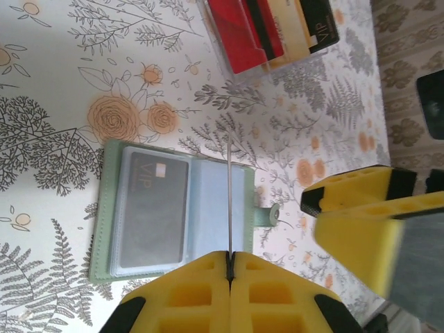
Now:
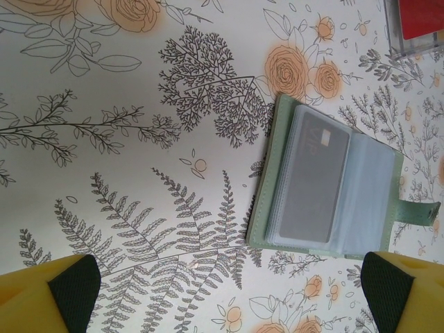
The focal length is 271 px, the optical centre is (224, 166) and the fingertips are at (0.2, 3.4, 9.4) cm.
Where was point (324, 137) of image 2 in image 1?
[158, 170]
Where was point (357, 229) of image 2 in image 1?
[212, 243]
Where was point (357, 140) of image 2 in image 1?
[197, 166]
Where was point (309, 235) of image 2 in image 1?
[158, 260]
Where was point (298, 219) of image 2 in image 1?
[142, 248]
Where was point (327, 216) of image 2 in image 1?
[176, 238]
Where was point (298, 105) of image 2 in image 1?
[125, 147]
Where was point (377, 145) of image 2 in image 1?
[220, 166]
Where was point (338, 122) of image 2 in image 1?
[178, 153]
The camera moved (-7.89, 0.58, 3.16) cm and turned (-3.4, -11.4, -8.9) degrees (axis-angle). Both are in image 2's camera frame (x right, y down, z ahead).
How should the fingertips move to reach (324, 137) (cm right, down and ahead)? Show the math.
Match in image 1: (158, 170)
Lens distortion: small
Corrected for the turn = (158, 170) rotated by (3.4, 11.4, 8.9) degrees = (214, 148)
Disparity in x = 214 - 324 = -110 px
Pixels from centre = 214 - 224 = -10 px
Depth = (focal length · move right - pixels from centre · move ahead) / disparity = (271 · (-7.89) - (-10) · 3.16) / (-110) = (-2138.19 - (-31.6)) / (-110) = -2106.59 / (-110) = 19.2 cm
Right of the camera = (x - centre x) · depth / focal length = (324 - 224) · 19.2 / 271 = 7.1 cm
Down from the camera = (y - centre y) · depth / focal length = (137 - 166) · 19.2 / 271 = -2.1 cm
From the fingertips = (right, down, depth) - fingertips = (7.1, -2.1, 19.2) - (0.2, 3.4, 9.4) = (6.9, -5.5, 9.8) cm
If I closed now, would that point be between the fingertips? no
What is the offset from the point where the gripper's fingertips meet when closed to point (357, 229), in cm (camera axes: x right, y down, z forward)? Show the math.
Match in image 1: (212, 243)
Lens distortion: small
Corrected for the turn = (212, 243) rotated by (3.4, 11.4, 8.9) degrees = (255, 228)
Disparity in x = 255 - 357 = -102 px
Pixels from centre = 255 - 224 = 31 px
Depth = (focal length · move right - pixels from centre · move ahead) / disparity = (271 · (-7.89) - 31 · 3.16) / (-102) = (-2138.19 - 97.96) / (-102) = -2236.15 / (-102) = 21.9 cm
Right of the camera = (x - centre x) · depth / focal length = (357 - 224) · 21.9 / 271 = 10.7 cm
Down from the camera = (y - centre y) · depth / focal length = (229 - 166) · 21.9 / 271 = 5.1 cm
From the fingertips = (right, down, depth) - fingertips = (10.7, 5.1, 21.9) - (0.2, 3.4, 9.4) = (10.5, 1.7, 12.5) cm
If I closed now, would that point be between the fingertips? no
